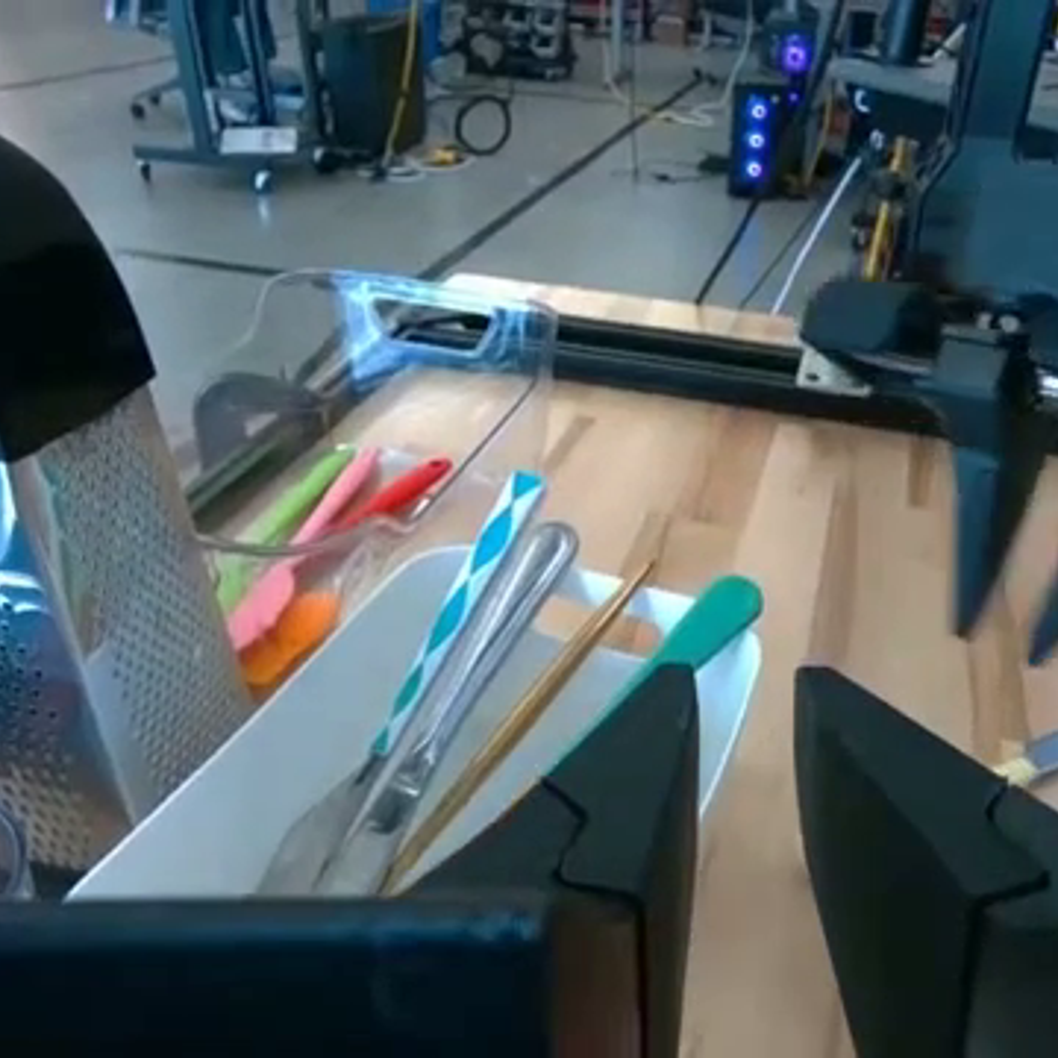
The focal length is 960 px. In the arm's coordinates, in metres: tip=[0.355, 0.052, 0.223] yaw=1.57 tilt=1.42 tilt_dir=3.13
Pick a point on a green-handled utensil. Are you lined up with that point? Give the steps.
Green-handled utensil: pixel (697, 621)
Spot straight below the gripper: below the picture
Offset right in the picture ≈ 0.010 m
Offset up in the picture ≈ 0.189 m
Picture right, in the arm's axes = (cos(yaw), sin(yaw)) = (cos(1.57), sin(1.57)) = (0.001, 1.000)
Picture up, in the arm's axes = (-sin(yaw), cos(yaw)) = (-1.000, 0.001)
Move = offset right * picture right + offset up * picture up = 0.010 * (0.001, 1.000) + 0.189 * (-1.000, 0.001) = (-0.189, 0.010) m
Target = tip + move = (0.355, 0.052) + (-0.189, 0.010) = (0.166, 0.062) m
Distance to move = sqrt((-0.189)^2 + 0.010^2) = 0.189 m
Lined up (within 0.02 m)? 0.189 >= 0.02, so no
